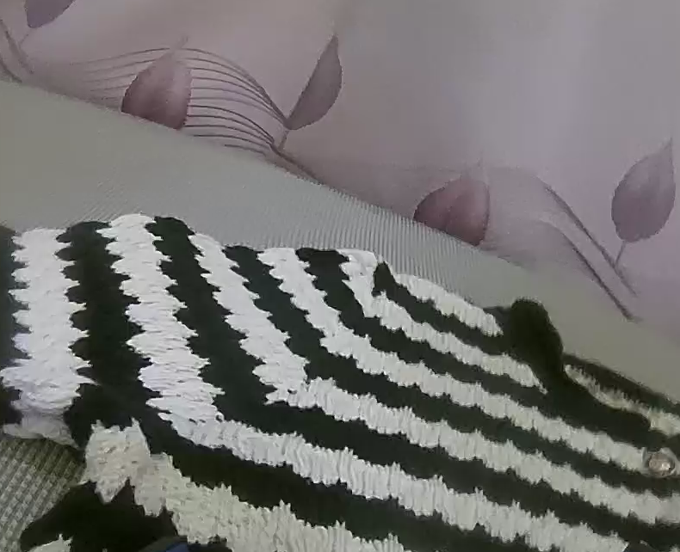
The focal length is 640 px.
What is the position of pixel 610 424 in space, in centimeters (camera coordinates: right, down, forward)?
(14.2, 7.5, 30.6)

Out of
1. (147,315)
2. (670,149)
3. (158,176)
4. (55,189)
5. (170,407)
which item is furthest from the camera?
(670,149)

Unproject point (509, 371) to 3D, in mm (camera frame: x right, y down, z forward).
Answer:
(86, 48, 314)

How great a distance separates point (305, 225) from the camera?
40.7 cm

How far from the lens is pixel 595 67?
0.44 m

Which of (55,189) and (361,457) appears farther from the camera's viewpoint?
(55,189)

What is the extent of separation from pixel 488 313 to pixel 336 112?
7.80 inches

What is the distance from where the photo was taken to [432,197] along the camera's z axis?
1.627 ft

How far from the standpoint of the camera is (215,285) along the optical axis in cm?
27.2

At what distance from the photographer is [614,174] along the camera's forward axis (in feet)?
1.58

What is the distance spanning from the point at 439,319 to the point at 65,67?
15.16 inches

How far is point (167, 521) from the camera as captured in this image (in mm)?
152

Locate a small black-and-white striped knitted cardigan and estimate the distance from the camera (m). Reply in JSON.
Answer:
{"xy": [380, 441], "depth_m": 0.224}

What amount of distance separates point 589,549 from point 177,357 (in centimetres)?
16.7

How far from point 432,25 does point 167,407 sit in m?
0.34

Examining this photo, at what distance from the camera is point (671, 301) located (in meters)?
0.52

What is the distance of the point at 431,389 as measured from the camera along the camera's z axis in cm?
27.2

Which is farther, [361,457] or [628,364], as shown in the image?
[628,364]
